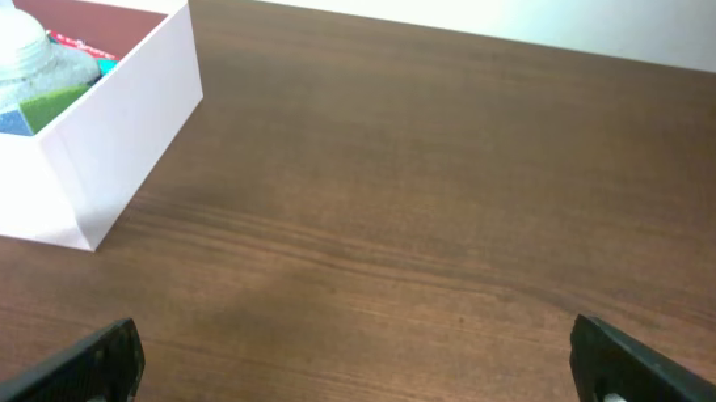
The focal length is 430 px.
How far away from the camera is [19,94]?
0.696ft

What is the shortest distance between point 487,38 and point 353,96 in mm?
244

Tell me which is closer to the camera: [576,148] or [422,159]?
[422,159]

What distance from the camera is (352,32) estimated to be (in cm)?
53.5

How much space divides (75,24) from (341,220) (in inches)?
11.50

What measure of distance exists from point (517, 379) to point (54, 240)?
293 mm

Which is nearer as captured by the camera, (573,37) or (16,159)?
(16,159)

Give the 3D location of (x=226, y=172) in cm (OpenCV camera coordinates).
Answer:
(-10.4, -2.3, 33.3)

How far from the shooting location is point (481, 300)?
0.277 m

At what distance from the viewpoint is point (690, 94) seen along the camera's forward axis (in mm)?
508

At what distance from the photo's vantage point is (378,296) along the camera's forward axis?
0.887ft

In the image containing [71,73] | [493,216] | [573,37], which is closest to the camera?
[71,73]

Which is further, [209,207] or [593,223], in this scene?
[593,223]

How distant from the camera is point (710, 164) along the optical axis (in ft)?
1.350

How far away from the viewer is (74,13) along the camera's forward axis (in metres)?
0.349

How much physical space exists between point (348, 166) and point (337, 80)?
0.448 feet

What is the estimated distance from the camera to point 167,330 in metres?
0.239

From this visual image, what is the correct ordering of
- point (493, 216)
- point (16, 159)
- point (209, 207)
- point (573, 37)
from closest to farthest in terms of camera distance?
point (16, 159)
point (209, 207)
point (493, 216)
point (573, 37)

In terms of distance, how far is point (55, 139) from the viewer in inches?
8.48

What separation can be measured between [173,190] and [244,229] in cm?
6.7

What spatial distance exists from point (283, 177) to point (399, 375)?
0.172 meters

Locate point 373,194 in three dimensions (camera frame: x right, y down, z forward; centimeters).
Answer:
(1.2, -0.5, 33.4)

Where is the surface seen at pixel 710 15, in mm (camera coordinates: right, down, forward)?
(428, -227, 517)
